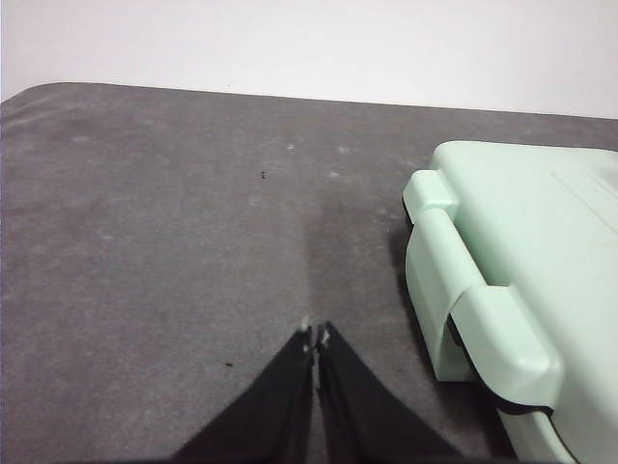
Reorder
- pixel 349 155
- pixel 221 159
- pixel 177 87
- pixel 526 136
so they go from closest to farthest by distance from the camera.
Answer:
pixel 221 159
pixel 349 155
pixel 526 136
pixel 177 87

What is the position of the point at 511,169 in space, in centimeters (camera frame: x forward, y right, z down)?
(29.9, 13.2, -4.3)

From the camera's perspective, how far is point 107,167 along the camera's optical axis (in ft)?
1.454

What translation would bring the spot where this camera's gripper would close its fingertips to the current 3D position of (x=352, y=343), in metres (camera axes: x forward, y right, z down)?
(0.153, 0.022, 0.040)

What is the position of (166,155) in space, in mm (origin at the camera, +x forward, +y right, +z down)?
(478, -163, -84)

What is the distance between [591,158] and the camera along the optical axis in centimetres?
32.5

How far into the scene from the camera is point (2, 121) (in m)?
0.518

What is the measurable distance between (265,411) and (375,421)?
19mm

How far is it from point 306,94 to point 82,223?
0.418 metres

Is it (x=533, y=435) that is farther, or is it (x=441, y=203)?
(x=441, y=203)

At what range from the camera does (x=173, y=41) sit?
0.624m

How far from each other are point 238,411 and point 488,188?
0.238 m

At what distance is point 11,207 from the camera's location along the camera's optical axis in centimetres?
37.1

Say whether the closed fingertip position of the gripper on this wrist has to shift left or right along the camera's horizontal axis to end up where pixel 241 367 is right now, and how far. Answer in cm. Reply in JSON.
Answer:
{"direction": "left", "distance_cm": 4.4}

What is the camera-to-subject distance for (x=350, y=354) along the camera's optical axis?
98mm

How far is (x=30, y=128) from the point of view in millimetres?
508

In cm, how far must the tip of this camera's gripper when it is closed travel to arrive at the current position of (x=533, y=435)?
12.2

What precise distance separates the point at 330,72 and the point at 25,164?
42.1cm

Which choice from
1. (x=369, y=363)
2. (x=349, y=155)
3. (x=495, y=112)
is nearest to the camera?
(x=369, y=363)

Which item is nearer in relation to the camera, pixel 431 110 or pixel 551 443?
pixel 551 443

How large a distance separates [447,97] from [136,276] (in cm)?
56.2

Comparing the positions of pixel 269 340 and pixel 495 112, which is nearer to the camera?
pixel 269 340

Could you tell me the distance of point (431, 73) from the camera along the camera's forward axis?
67.1cm

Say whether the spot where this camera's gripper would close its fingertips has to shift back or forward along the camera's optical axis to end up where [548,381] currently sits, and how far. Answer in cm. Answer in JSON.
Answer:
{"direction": "forward", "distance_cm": 5.2}

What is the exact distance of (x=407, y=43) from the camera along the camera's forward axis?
64.5cm

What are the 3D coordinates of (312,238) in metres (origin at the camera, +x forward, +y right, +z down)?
(0.368, -0.003, 0.005)

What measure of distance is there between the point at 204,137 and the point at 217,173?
0.098 metres
